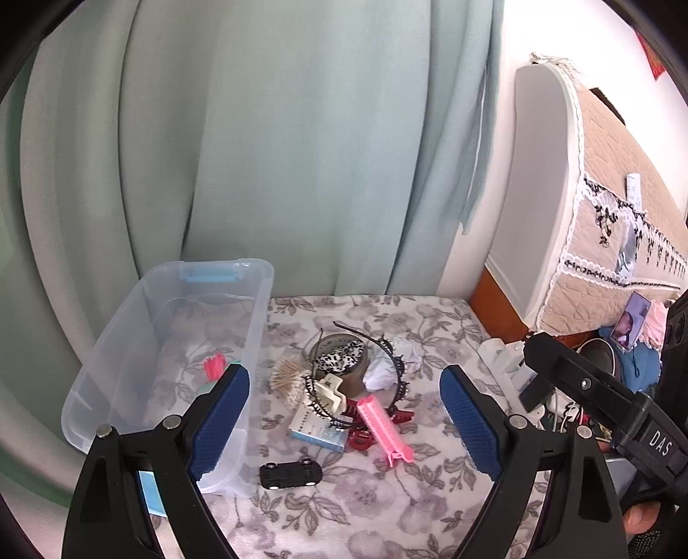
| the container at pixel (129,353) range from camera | 26 cm |
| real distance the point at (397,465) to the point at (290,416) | 16 cm |
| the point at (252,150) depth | 31 cm |
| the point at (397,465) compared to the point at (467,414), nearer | The point at (467,414) |
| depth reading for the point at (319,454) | 29 cm |
